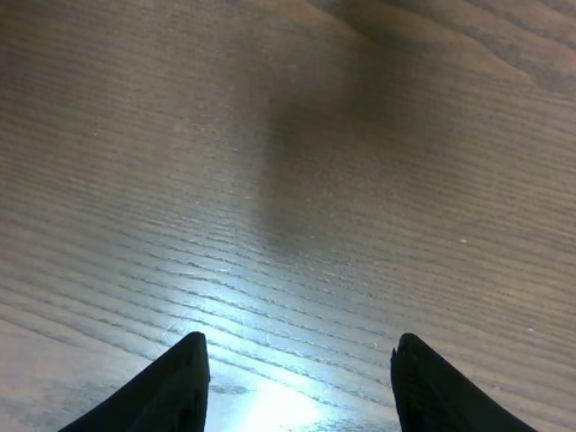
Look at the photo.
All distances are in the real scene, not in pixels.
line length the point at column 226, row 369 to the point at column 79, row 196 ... 4.4 inches
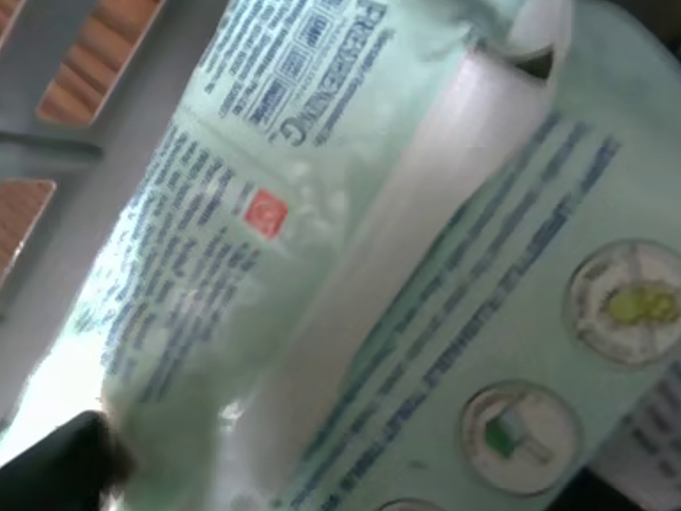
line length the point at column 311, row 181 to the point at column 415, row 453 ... 1.4 inches
